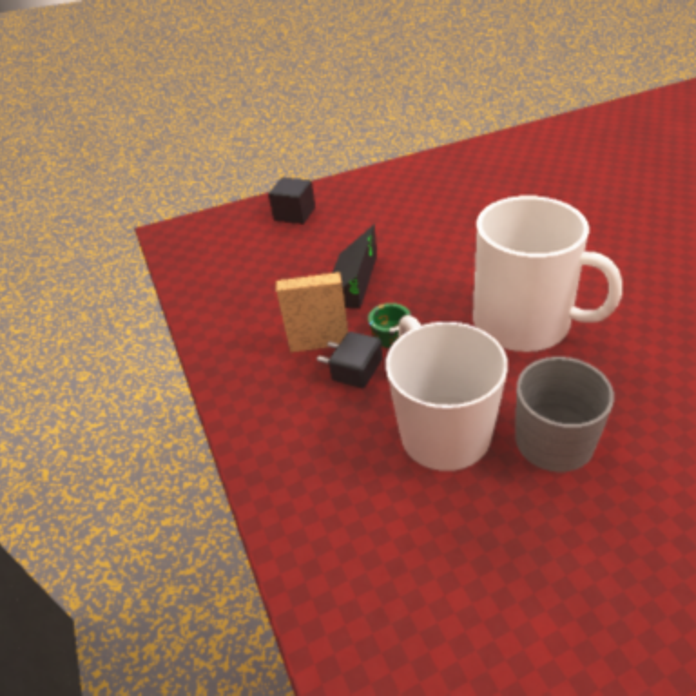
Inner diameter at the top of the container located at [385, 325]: 0.031 metres
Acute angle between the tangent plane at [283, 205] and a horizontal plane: 90 degrees
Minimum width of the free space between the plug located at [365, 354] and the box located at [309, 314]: 0.008 metres
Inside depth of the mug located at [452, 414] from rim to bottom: 0.072 metres
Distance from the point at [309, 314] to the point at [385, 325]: 0.074 metres
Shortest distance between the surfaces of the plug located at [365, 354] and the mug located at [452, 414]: 0.022 metres
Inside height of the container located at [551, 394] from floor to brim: 0.049 metres
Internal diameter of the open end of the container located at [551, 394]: 0.061 metres
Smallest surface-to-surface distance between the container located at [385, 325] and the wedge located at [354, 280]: 0.029 metres
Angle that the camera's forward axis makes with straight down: 47 degrees
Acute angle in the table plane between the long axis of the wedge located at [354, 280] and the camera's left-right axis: 77 degrees
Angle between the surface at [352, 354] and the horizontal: 1 degree
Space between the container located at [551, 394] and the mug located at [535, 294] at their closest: 0.064 metres
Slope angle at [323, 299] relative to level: 90 degrees
